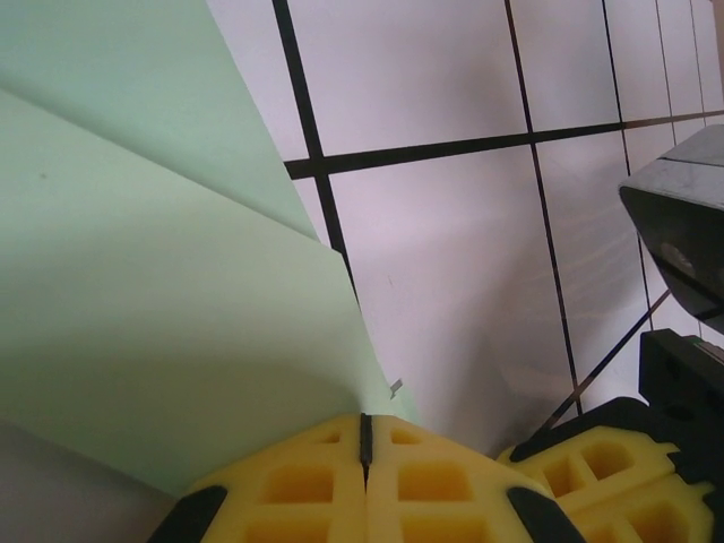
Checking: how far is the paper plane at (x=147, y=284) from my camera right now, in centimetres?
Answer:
7.2 centimetres
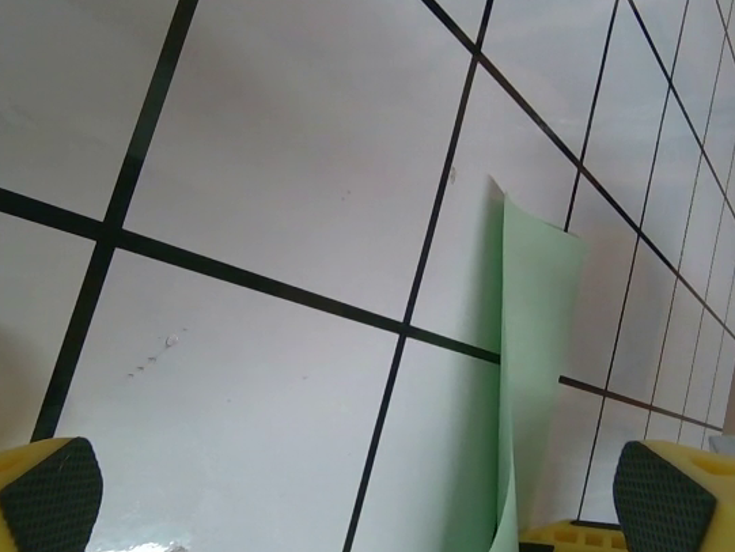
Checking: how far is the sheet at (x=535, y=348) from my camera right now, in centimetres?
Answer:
24.8 centimetres
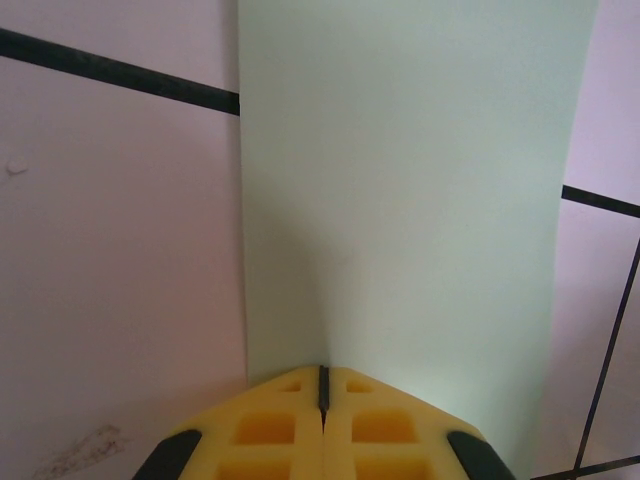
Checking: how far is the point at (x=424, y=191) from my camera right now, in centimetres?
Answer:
9.6 centimetres
